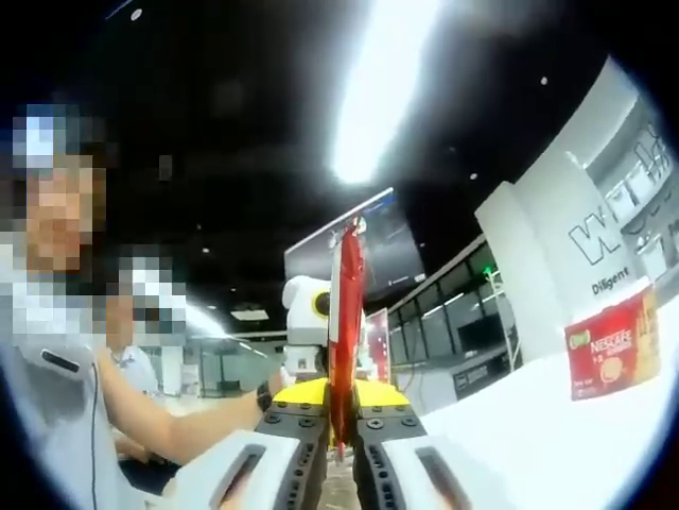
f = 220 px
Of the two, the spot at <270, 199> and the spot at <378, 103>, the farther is the spot at <270, 199>.
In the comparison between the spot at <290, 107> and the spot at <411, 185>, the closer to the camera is the spot at <290, 107>.
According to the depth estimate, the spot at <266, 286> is 13 feet from the camera.
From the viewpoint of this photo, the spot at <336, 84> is 4 feet away.
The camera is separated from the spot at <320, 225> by 9 feet.
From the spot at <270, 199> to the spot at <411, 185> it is 5 feet.
